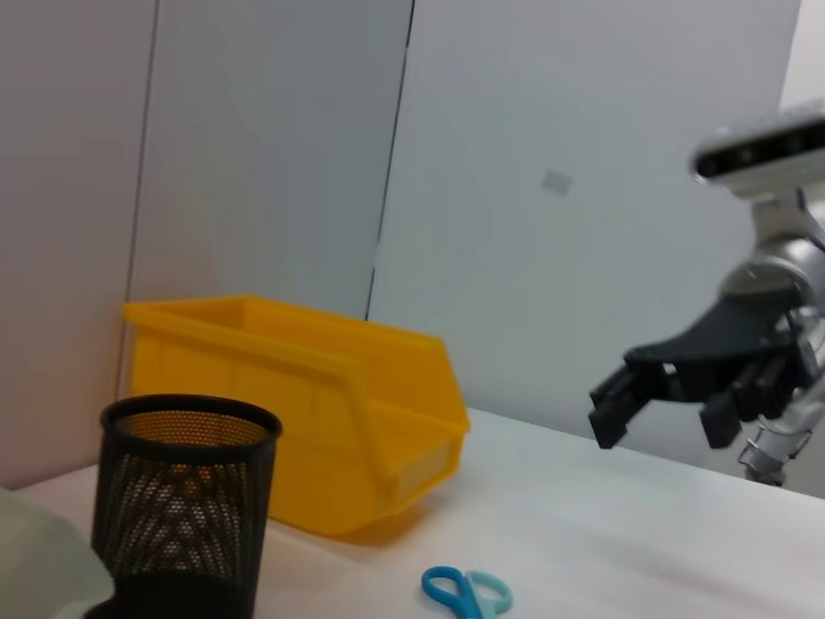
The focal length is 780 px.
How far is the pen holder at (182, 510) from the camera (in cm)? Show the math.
Physical size ≈ 7.7 cm
Edge pixels: (95, 503), (267, 517)
Apparent size = sqrt((267 - 95)^2 + (517 - 503)^2) = 173 px
Distance = focal length * physical size / apparent size = 780 * 7.7 / 173 = 34.7 cm
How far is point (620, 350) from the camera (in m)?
0.855
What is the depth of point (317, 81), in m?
0.761
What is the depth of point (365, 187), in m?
0.893
